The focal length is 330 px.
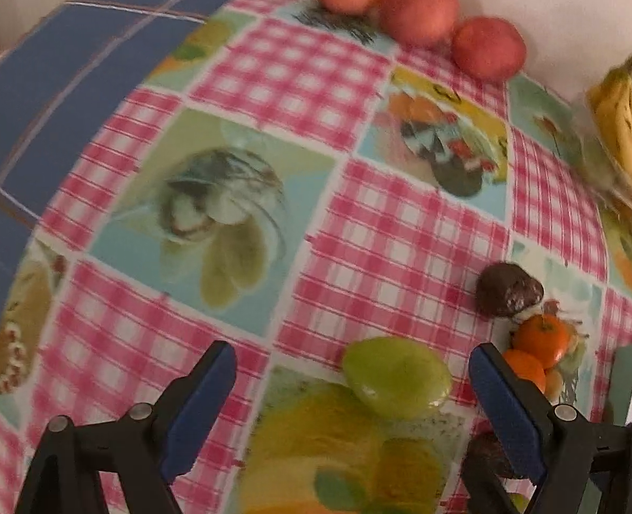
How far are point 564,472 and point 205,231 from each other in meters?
0.182

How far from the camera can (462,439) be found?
155 mm

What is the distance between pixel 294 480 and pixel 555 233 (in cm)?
25.2

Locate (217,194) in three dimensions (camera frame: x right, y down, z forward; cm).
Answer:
(-5.7, -3.6, 18.1)

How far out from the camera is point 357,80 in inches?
8.83

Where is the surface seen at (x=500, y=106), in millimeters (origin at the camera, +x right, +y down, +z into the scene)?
(178, -149, 258)

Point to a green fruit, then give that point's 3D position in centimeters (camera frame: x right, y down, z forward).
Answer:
[396, 379], at (3.4, 5.3, 13.2)

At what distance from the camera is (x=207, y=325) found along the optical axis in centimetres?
15.7

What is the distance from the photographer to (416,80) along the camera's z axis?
0.239 metres

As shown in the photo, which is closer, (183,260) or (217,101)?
(183,260)

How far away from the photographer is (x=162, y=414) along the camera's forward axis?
2.74 inches

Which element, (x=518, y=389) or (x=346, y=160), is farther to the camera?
(x=346, y=160)

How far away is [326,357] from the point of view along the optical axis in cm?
16.1

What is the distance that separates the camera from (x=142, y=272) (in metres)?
0.160

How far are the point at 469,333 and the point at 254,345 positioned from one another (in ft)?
0.408

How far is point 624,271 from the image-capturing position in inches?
8.39

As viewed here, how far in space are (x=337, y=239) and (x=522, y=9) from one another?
1.155 feet

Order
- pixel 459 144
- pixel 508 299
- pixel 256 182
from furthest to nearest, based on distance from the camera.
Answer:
pixel 459 144, pixel 256 182, pixel 508 299
